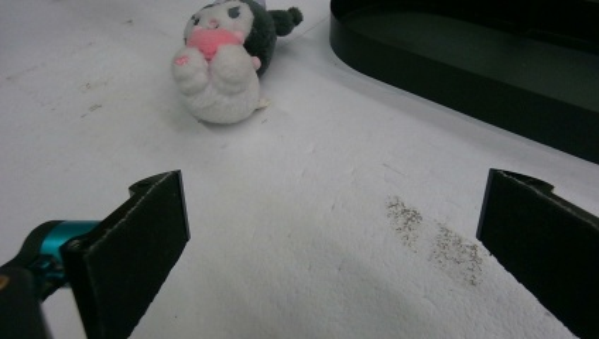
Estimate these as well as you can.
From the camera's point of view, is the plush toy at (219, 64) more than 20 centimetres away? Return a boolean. False
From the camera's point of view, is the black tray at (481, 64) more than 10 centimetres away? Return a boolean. True
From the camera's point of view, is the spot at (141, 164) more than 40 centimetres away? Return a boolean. False
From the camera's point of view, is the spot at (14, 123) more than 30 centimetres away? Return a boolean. False
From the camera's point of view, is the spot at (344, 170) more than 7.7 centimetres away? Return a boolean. True
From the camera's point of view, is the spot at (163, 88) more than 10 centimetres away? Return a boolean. True
